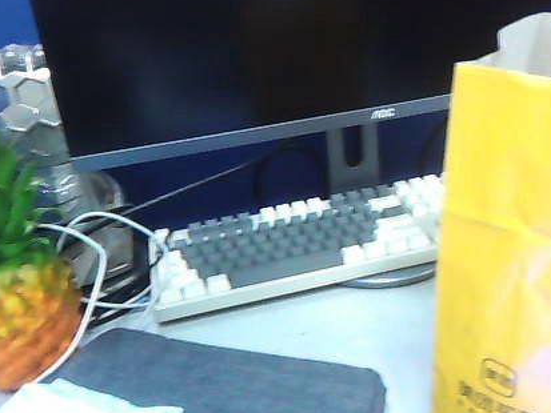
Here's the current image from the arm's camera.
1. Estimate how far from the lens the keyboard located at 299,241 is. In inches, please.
25.9 inches
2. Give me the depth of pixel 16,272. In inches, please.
20.1 inches
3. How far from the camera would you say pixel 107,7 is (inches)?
20.5 inches
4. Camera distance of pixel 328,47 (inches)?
22.8 inches
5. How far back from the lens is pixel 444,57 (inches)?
24.0 inches
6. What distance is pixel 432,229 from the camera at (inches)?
25.8 inches
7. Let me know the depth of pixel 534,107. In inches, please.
10.4 inches
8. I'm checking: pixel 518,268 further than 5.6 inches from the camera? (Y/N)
Y
